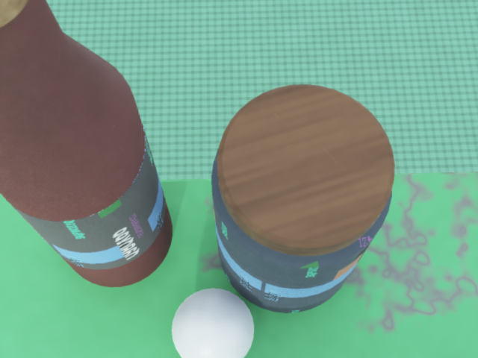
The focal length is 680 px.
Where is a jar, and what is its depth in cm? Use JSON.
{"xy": [299, 195], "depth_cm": 24.6}
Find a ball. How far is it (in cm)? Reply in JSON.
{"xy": [213, 326], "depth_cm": 31.0}
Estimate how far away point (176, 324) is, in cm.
32.0
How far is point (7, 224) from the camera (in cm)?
36.9
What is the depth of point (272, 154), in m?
0.25
